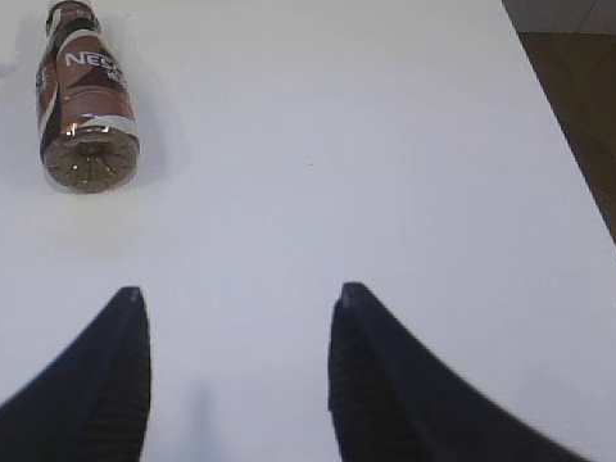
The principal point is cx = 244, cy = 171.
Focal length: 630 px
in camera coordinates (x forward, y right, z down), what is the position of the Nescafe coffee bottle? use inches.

[14.5, -3.6, -1.6]

